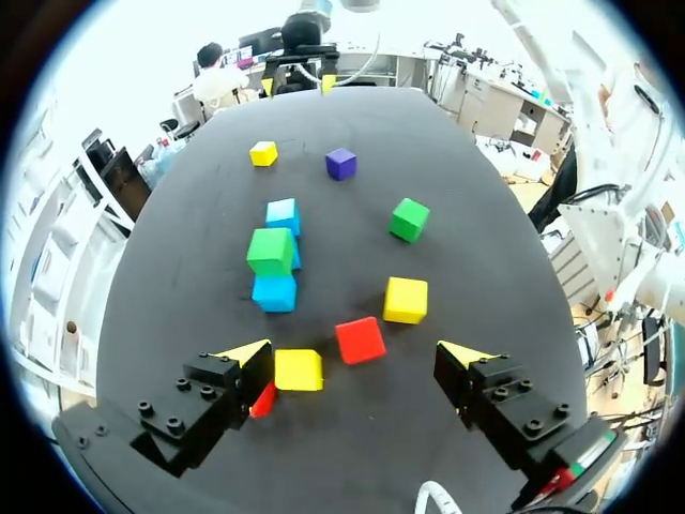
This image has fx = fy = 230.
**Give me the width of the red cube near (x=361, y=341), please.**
3.3 cm

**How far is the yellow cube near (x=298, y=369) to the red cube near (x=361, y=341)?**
5.1 cm

